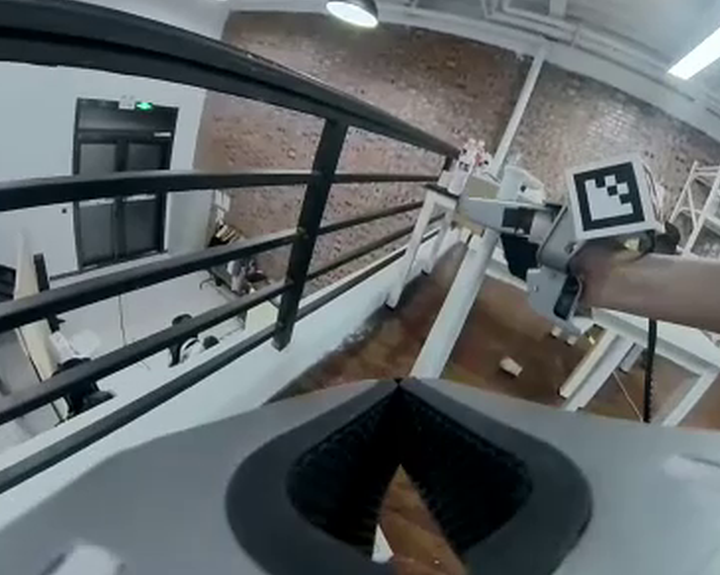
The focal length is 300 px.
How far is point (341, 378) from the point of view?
1228 mm

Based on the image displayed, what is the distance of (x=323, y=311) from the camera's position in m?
1.370

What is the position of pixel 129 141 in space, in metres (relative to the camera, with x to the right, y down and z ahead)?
(-4.315, -2.486, 4.405)

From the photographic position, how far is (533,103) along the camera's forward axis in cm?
263.5

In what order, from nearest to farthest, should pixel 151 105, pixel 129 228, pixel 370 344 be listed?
pixel 370 344, pixel 151 105, pixel 129 228

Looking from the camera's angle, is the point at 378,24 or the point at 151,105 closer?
the point at 378,24

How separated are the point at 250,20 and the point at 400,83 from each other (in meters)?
3.470

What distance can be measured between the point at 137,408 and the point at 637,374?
3.040 metres

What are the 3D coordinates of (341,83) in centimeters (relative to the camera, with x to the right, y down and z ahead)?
(-32.5, -288.6, 366.7)

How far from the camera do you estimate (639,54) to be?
154.7 centimetres

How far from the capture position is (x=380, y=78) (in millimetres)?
3379

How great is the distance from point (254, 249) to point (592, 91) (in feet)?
12.421

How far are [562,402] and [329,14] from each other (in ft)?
17.560

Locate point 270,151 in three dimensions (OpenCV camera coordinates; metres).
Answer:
(-1.556, -2.246, 4.619)

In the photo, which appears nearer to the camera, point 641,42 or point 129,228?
point 641,42

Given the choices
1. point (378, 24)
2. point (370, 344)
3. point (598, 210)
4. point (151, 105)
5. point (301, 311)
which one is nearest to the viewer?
point (598, 210)

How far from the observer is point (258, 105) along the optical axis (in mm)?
4469

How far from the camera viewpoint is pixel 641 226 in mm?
172

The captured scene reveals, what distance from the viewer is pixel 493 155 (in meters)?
3.076

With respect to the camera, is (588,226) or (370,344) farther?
(370,344)

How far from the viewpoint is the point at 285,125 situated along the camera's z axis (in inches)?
170.04

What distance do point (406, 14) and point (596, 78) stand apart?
8.243 feet

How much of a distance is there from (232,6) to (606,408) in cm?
759.8
